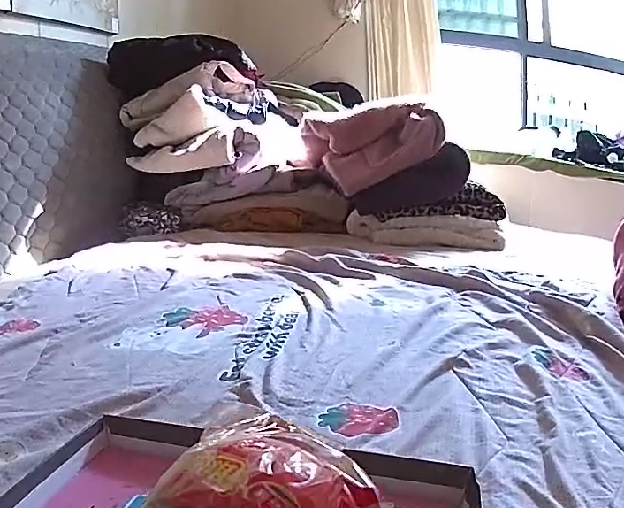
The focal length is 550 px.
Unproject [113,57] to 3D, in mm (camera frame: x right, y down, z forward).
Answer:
(-556, -614, 1479)

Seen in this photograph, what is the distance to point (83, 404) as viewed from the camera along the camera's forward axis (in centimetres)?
45.8

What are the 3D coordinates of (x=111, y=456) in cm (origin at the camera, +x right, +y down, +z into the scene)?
(-16.1, 15.9, 39.3)

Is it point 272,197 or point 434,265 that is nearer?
point 434,265

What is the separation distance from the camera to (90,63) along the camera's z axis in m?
1.426

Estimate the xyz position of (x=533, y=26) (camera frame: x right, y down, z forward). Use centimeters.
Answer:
(143.7, -154.5, 311.3)

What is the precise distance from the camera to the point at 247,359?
1.874ft

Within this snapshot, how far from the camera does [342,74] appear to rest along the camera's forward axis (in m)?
2.736

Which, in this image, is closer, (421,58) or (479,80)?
(421,58)

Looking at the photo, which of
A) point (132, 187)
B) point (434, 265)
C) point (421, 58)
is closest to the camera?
point (434, 265)

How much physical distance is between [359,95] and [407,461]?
257.1 cm

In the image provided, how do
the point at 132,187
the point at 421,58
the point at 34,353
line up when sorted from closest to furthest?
the point at 34,353, the point at 132,187, the point at 421,58

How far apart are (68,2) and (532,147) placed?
2.393 metres

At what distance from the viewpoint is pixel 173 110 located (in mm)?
1365

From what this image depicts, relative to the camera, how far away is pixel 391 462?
1.196 feet

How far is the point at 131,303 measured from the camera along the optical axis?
0.761 m

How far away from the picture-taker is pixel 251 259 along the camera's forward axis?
973 millimetres

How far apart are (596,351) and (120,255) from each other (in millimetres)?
846

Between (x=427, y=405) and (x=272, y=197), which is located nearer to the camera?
(x=427, y=405)

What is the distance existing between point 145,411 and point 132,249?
0.645 meters

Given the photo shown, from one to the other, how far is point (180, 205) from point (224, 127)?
24.1 cm

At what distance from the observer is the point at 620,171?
103.05 inches

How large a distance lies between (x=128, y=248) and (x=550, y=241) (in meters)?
1.080
